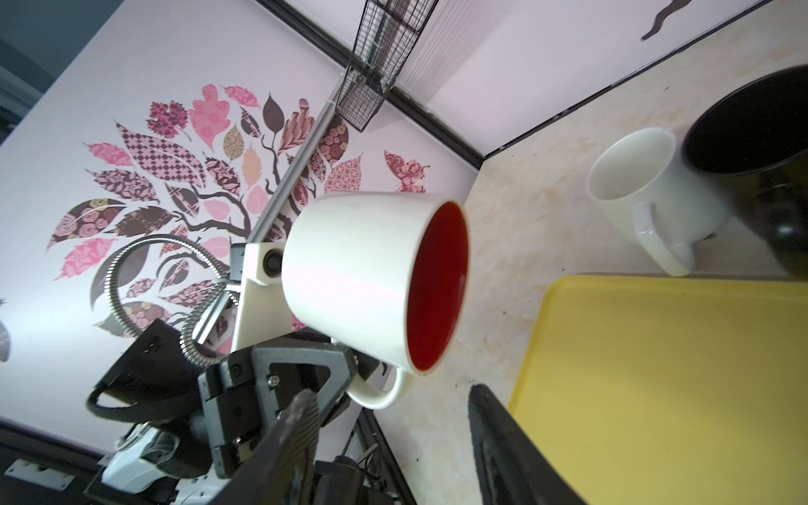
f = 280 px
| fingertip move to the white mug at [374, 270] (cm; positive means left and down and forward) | (0.6, -2.2, 4.1) |
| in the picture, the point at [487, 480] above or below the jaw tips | below |
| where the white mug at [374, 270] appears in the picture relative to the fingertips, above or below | above |
